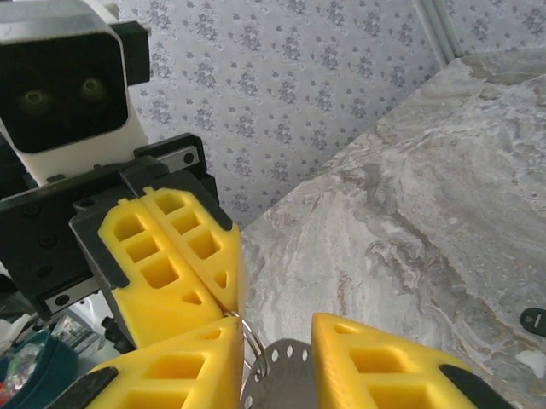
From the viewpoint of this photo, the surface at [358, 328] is 8.0 cm away.
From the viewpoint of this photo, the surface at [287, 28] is 67.0 cm away.
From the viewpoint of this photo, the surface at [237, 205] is 77.0 cm away.
